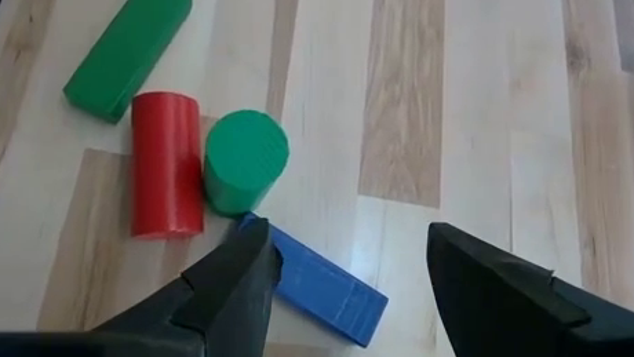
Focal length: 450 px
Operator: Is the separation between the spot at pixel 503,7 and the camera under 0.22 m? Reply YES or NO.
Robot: NO
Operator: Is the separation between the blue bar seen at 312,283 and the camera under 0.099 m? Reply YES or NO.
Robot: NO
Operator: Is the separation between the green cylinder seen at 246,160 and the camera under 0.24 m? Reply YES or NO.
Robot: YES
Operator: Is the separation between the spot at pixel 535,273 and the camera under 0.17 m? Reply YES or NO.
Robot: YES
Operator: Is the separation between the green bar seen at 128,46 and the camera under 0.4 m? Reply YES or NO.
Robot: YES
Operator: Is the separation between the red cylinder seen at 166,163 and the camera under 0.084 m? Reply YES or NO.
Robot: NO
